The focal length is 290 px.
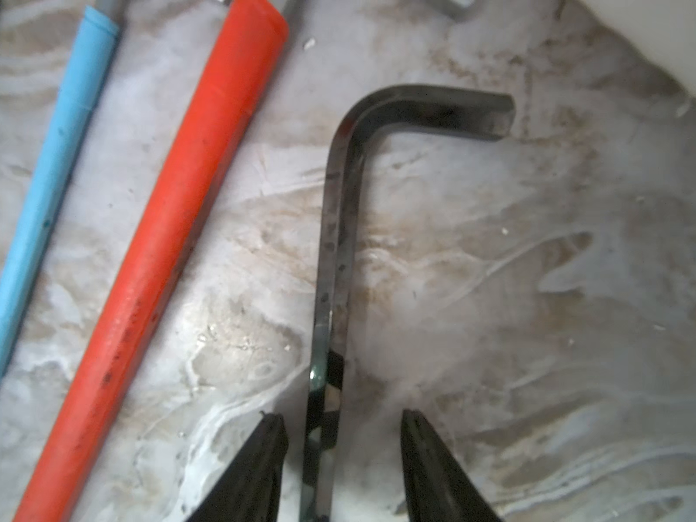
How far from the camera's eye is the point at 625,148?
0.285 ft

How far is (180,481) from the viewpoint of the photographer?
0.099 meters

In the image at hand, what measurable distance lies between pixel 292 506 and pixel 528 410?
8.5 cm

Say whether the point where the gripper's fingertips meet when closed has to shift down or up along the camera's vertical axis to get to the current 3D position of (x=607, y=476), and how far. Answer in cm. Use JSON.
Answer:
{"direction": "down", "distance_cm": 1.8}

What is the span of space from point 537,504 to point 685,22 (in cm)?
14.3

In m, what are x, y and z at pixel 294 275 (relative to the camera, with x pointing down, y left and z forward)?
(0.004, 0.016, 0.090)

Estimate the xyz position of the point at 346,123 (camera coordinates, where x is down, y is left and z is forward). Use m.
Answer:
(-0.035, 0.001, 0.079)

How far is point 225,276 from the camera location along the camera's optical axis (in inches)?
3.53

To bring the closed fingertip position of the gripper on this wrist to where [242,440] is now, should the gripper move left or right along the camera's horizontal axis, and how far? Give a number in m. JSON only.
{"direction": "left", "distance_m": 0.034}

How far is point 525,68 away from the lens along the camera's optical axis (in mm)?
83

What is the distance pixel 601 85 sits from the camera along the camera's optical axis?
0.084 m

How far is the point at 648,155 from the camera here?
87 millimetres

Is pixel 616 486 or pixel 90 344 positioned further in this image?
pixel 616 486

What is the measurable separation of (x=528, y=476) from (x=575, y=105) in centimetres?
11.1

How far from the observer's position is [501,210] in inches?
3.49

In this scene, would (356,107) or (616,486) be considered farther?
(616,486)

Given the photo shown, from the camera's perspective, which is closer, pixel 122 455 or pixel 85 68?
pixel 85 68

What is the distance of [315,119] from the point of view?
0.275 feet

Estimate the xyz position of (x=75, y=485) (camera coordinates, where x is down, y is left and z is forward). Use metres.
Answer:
(0.065, 0.085, 0.090)

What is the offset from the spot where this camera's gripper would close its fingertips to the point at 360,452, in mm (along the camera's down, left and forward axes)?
(9, -5, 3)

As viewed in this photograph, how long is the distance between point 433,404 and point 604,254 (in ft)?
0.225

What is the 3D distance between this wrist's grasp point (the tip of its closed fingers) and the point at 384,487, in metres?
0.026

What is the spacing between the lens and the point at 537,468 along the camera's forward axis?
0.100 meters

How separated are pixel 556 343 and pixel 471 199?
51 millimetres

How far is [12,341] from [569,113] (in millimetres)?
181
